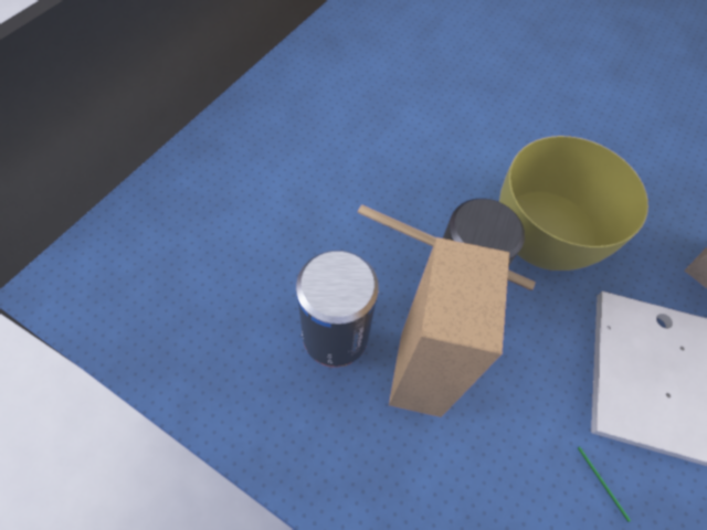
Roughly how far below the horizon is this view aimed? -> roughly 61°
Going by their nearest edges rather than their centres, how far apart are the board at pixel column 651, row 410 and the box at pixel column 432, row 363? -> roughly 141 mm
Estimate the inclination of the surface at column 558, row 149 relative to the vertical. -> roughly 3°
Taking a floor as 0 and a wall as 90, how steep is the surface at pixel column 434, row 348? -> roughly 90°
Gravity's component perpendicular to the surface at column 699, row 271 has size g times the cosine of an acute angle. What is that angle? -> roughly 90°
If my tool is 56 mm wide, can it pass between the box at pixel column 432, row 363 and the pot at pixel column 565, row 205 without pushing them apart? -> yes
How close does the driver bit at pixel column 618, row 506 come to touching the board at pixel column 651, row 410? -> roughly 19 mm
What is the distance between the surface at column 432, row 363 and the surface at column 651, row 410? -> roughly 267 mm
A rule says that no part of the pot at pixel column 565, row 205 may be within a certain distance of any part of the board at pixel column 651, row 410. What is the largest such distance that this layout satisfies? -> roughly 30 mm
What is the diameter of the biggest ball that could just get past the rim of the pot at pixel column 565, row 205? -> roughly 139 mm
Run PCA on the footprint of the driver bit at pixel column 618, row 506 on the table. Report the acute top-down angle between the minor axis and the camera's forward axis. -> roughly 63°
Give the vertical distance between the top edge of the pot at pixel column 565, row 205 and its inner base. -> roughly 77 mm
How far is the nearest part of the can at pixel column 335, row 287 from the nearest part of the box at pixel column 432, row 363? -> roughly 32 mm
